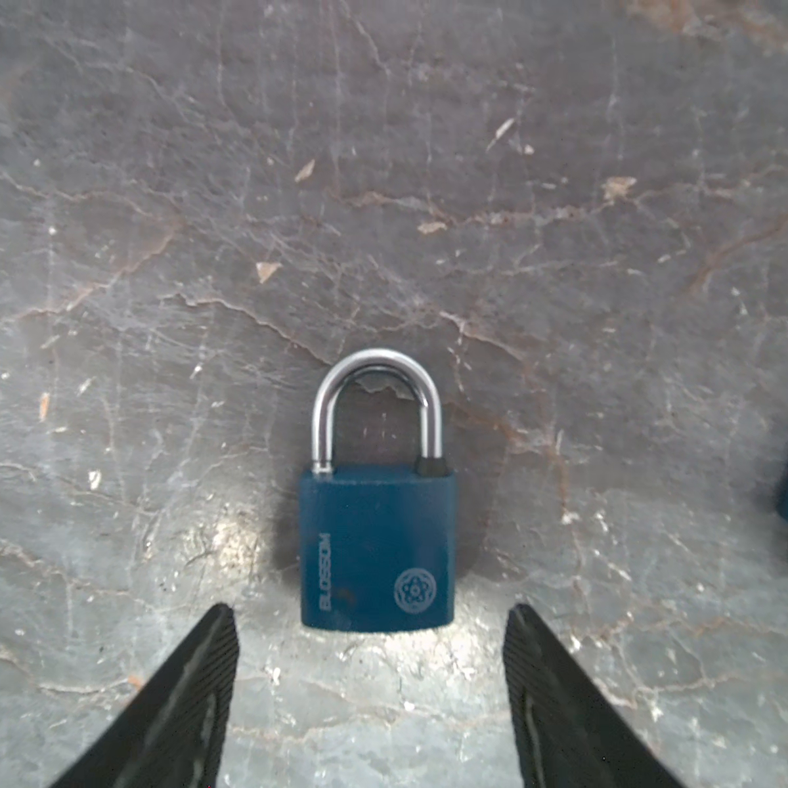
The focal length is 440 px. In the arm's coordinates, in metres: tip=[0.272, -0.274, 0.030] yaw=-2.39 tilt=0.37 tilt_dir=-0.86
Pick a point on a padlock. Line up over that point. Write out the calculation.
Padlock: pixel (377, 513)
Spot straight below the gripper: (361, 610)
Offset right in the image ~ 0.004 m
Offset up in the image ~ 0.021 m
Image right, in the arm's axes = (cos(yaw), sin(yaw)) = (cos(-2.39), sin(-2.39)) = (-0.731, -0.683)
Image up, in the arm's axes = (-sin(yaw), cos(yaw)) = (0.683, -0.731)
Move = offset right * image right + offset up * image up = 0.004 * (-0.731, -0.683) + 0.021 * (0.683, -0.731) = (0.011, -0.018) m
Goal = tip + move = (0.272, -0.274) + (0.011, -0.018) = (0.283, -0.292) m
Length of the move = sqrt(0.011**2 + (-0.018)**2) = 0.021 m
Lined up to begin with (within 0.02 m)? 0.021 >= 0.02, so no
